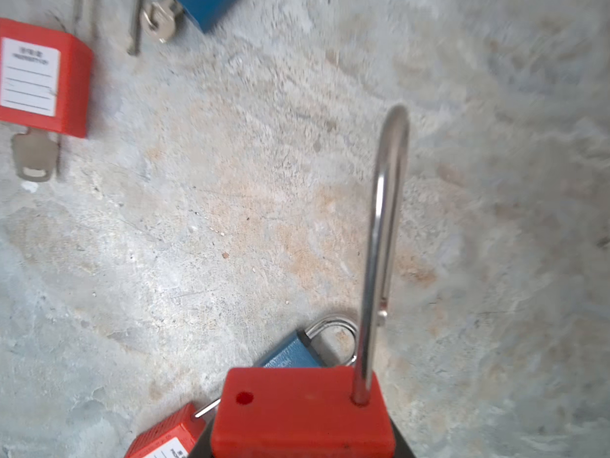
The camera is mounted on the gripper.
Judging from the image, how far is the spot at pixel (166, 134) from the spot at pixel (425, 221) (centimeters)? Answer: Around 16.1 cm.
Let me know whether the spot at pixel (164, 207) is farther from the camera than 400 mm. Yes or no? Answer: no
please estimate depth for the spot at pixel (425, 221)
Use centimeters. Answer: 20.6 cm.
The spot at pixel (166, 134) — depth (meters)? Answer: I'd say 0.189 m.
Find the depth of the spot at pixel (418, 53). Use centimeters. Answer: Its depth is about 19.6 cm.
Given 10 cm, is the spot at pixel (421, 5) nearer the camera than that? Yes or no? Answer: no
